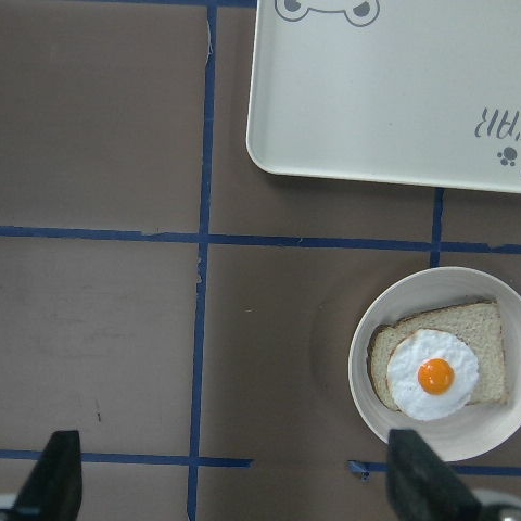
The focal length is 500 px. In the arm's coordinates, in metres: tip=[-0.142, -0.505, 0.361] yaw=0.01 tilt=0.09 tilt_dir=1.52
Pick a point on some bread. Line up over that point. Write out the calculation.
Bread: pixel (473, 322)
Where the gripper would land: (204, 308)
Error right in the image: about 0.270 m
Error up in the image: about -0.019 m
Image right, in the arm's axes = (cos(yaw), sin(yaw)) = (cos(0.01), sin(0.01)) = (1.000, 0.010)
Image up, in the arm's axes = (-sin(yaw), cos(yaw)) = (-0.010, 1.000)
Move = error right * image right + error up * image up = 0.270 * (1.000, 0.010) + (-0.019) * (-0.010, 1.000) = (0.270, -0.016) m
Goal = tip + move = (-0.142, -0.505) + (0.270, -0.016) = (0.128, -0.521) m
Distance to move = sqrt(0.270^2 + (-0.016)^2) = 0.270 m
Lined up before the move (within 0.02 m)? 0.270 >= 0.02, so no
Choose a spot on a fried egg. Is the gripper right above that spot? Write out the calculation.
Fried egg: pixel (432, 375)
Where the gripper would land: (204, 308)
Error right in the image: about 0.223 m
Error up in the image: about -0.068 m
Image right, in the arm's axes = (cos(yaw), sin(yaw)) = (cos(0.01), sin(0.01)) = (1.000, 0.010)
Image up, in the arm's axes = (-sin(yaw), cos(yaw)) = (-0.010, 1.000)
Move = error right * image right + error up * image up = 0.223 * (1.000, 0.010) + (-0.068) * (-0.010, 1.000) = (0.224, -0.066) m
Goal = tip + move = (-0.142, -0.505) + (0.224, -0.066) = (0.082, -0.571) m
Distance to move = sqrt(0.224^2 + (-0.066)^2) = 0.234 m
Lined up (within 0.02 m)? 0.234 >= 0.02, so no
